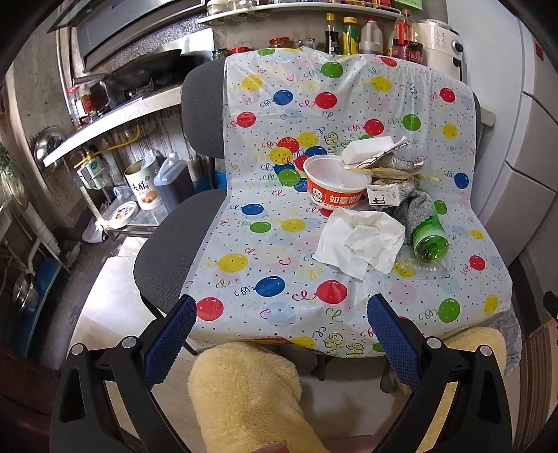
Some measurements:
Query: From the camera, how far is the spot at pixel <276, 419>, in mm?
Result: 212 mm.
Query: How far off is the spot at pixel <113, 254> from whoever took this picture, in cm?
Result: 104.5 cm.
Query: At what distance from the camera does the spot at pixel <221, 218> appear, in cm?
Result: 46.7 cm.
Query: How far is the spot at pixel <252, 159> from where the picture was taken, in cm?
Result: 50.1 cm.
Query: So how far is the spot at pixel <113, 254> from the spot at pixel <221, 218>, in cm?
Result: 109.3 cm.
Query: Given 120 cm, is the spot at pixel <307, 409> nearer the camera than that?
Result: Yes.
